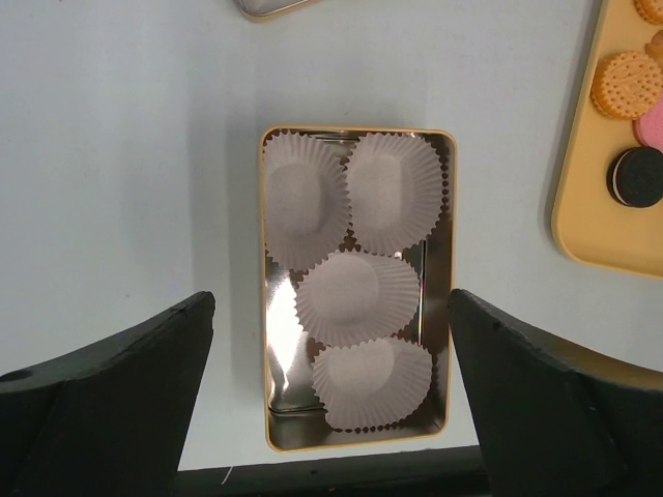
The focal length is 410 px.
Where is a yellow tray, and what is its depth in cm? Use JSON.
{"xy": [604, 233], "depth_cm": 31.6}
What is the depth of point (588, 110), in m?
0.300
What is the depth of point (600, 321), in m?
0.329
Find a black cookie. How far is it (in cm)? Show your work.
Pixel: (636, 170)
Edges: (635, 148), (635, 206)
Apparent span = 206 - 148 = 58 px
Actual span ≈ 4.4 cm
Distance from the camera = focal length × actual span / apparent span = 410 × 4.4 / 58 = 31.1 cm
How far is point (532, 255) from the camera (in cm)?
31.0
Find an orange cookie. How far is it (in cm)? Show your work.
Pixel: (627, 87)
Edges: (627, 52), (627, 118)
Apparent span = 118 - 52 = 66 px
Actual span ≈ 4.8 cm
Distance from the camera = focal length × actual span / apparent span = 410 × 4.8 / 66 = 29.8 cm
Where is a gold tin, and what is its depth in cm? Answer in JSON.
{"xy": [295, 424], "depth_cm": 25.9}
